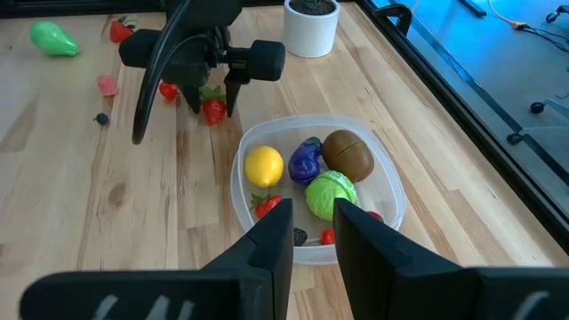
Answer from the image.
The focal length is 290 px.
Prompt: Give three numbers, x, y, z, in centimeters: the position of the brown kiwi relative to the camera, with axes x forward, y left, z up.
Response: (31.8, -6.5, 0.8)

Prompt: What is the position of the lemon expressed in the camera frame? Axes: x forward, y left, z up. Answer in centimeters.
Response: (31.1, 2.7, -0.4)

